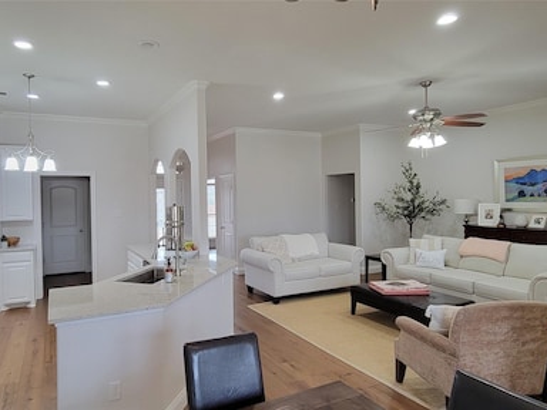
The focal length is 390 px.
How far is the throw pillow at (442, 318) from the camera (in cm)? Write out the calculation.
Edge pixels: (428, 306), (462, 306)
Actual size ≈ 25.0 cm
Size in pixels = 462 − 428 = 34 px
Distance = focal length × actual size / size in pixels = 390 × 25.0 / 34 = 286.8 cm
